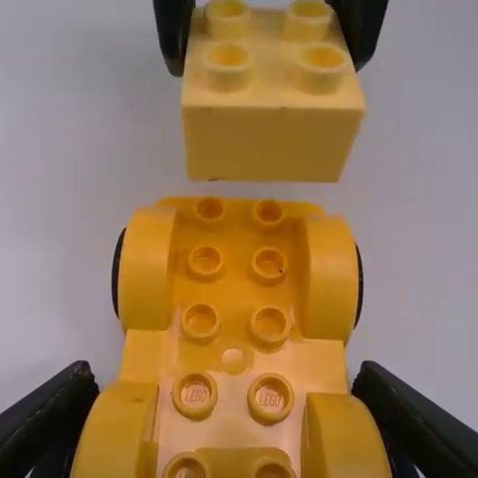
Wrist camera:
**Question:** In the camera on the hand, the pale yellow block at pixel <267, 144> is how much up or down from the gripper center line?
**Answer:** 0.06 meters up.

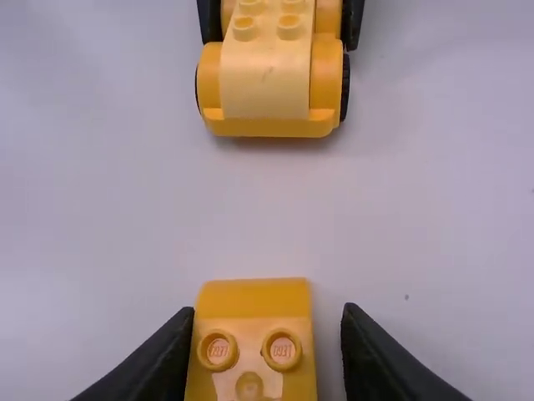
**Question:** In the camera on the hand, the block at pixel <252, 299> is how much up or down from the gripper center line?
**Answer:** 0.01 meters up.

